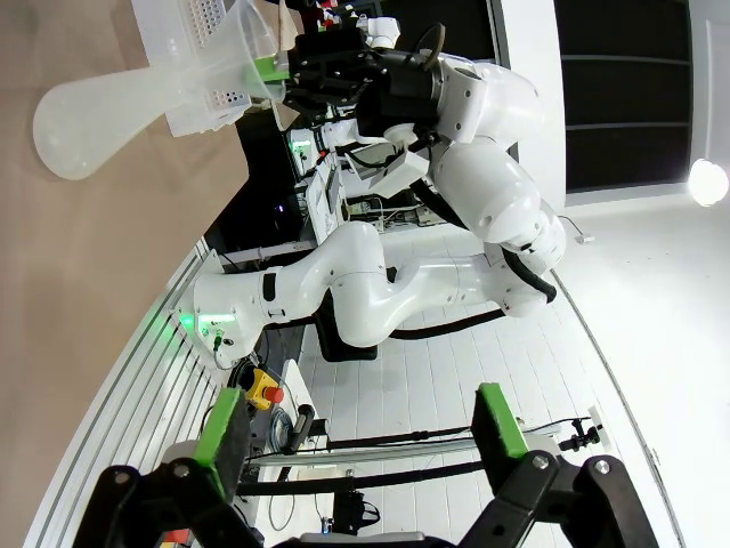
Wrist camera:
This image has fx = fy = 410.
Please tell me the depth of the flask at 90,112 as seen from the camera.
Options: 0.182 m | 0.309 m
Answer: 0.309 m
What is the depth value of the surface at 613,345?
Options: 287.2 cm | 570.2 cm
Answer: 287.2 cm
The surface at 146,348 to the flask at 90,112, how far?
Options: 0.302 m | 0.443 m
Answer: 0.443 m
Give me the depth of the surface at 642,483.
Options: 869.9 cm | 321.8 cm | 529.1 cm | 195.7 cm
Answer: 195.7 cm
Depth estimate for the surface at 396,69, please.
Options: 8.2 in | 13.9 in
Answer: 13.9 in
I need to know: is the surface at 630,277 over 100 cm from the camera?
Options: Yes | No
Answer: Yes
